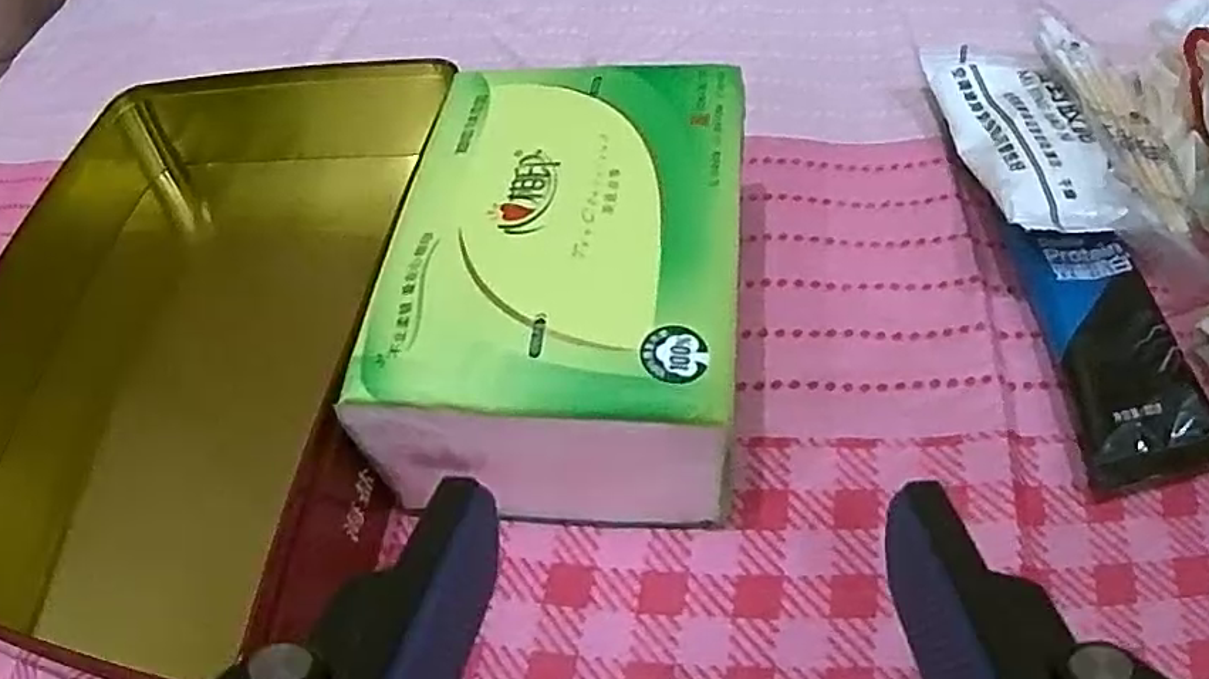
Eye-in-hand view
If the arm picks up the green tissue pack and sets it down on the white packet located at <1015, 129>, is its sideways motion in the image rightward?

Yes.

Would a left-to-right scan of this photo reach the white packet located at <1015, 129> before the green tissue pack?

No.

